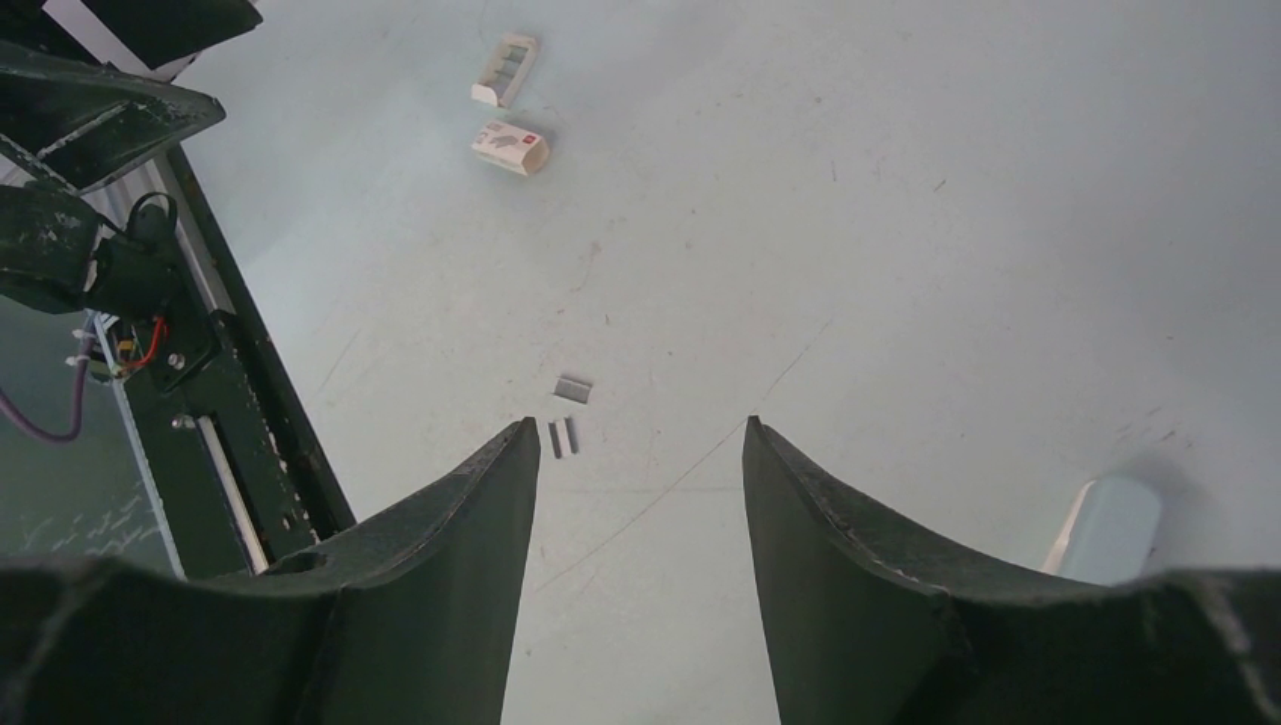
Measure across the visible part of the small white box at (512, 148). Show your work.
Real span ≈ 5.9 cm
Endpoints: (476, 136), (545, 159)
Span in the image = √((545 − 476)² + (159 − 136)²) = 73 px
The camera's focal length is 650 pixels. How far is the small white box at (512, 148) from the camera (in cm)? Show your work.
Distance from the camera = focal length × real span ÷ span in the image = 650 × 5.9 ÷ 73 = 52.5 cm
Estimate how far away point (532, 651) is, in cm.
42.0
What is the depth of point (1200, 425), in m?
0.339
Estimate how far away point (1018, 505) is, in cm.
35.6
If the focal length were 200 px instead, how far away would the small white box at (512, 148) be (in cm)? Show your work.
Distance from the camera = focal length × real span ÷ span in the image = 200 × 5.9 ÷ 73 = 16.2 cm
